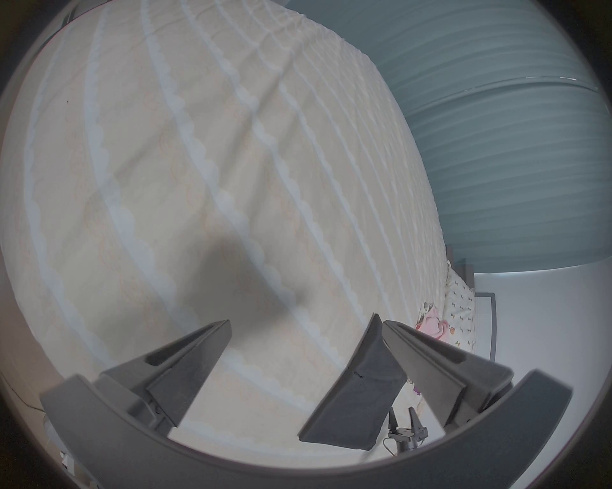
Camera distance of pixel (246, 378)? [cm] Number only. 12.3
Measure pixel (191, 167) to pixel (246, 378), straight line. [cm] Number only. 19.1
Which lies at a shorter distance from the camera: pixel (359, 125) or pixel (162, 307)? pixel (162, 307)
